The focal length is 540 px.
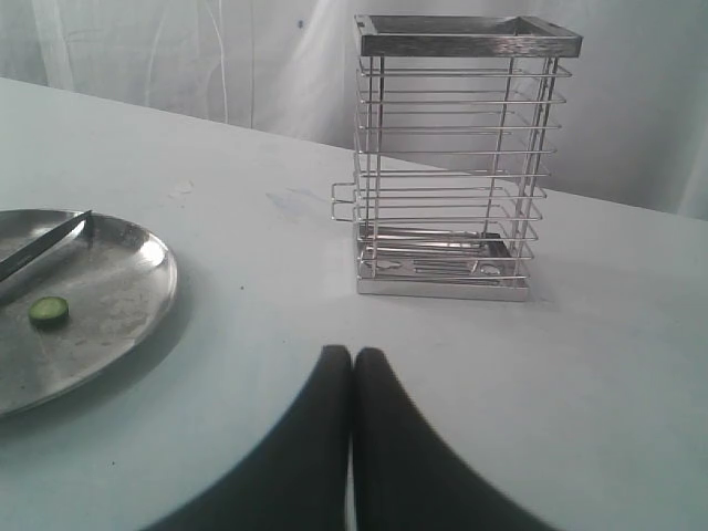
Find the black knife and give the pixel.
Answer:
(39,252)

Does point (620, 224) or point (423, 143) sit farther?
point (423, 143)

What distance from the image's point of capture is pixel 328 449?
2.96 inches

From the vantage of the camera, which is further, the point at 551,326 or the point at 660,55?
the point at 660,55

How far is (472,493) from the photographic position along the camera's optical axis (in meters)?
0.062

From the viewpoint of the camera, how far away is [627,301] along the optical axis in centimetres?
45.2

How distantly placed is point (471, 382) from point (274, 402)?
5.14 inches

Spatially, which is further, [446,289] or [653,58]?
[653,58]

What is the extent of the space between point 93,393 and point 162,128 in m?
0.535

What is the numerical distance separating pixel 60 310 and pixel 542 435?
0.345 meters

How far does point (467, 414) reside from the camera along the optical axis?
1.121 feet

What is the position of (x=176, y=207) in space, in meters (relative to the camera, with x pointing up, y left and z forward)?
(0.038, 0.187, 0.581)

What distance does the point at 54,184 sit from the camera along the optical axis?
62.4 centimetres

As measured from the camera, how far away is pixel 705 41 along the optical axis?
581 mm

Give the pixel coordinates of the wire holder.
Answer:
(454, 155)

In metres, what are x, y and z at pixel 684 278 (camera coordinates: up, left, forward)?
(-0.031, -0.293, 0.487)

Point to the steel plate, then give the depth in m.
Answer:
(123, 282), 0.448 m

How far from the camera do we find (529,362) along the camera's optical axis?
1.261 feet

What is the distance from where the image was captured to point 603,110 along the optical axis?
2.117ft

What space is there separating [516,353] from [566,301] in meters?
0.088
